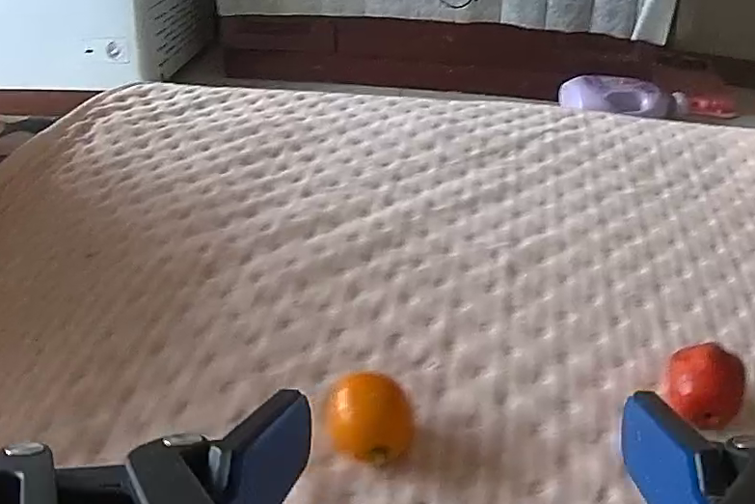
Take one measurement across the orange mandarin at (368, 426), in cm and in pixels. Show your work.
Real span ~ 3.4 cm
Opposite edges: (368, 371), (368, 464)
Apparent span = 464 - 371 = 93 px
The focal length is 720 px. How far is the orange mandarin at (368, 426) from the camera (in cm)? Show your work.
Depth = focal length * real span / apparent span = 720 * 3.4 / 93 = 26.3 cm
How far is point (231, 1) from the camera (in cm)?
176.1
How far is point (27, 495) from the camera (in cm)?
7.7
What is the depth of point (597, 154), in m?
0.493
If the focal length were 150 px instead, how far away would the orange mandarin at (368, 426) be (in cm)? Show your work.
Depth = focal length * real span / apparent span = 150 * 3.4 / 93 = 5.5 cm
